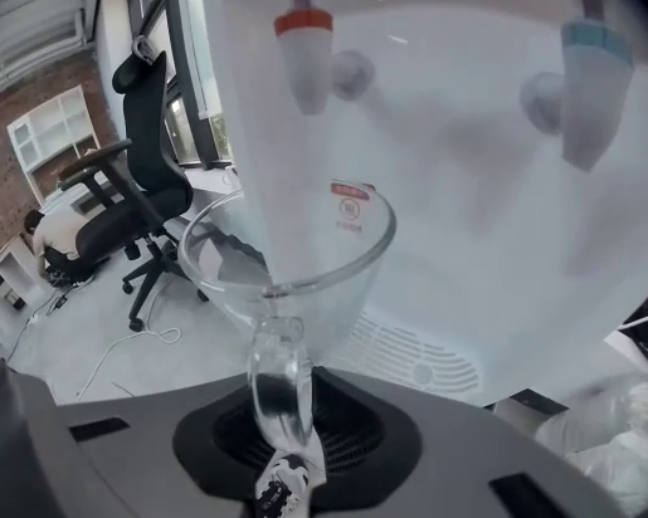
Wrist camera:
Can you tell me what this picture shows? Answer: A gripper camera looks over a clear vessel with a handle at a white water dispenser with red and blue marked taps, with an office chair and a crouching person in the room behind.
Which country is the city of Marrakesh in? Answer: Morocco
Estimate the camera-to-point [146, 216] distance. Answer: 50.5 centimetres
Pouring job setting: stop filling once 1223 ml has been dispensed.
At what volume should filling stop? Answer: Filling should stop at 1223 ml.
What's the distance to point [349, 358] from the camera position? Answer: 18.1 centimetres
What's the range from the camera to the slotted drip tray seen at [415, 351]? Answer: 17.1 centimetres
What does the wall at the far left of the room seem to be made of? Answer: It seems to be made of reddish-brown brick.
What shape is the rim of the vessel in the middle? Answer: Its rim is round.
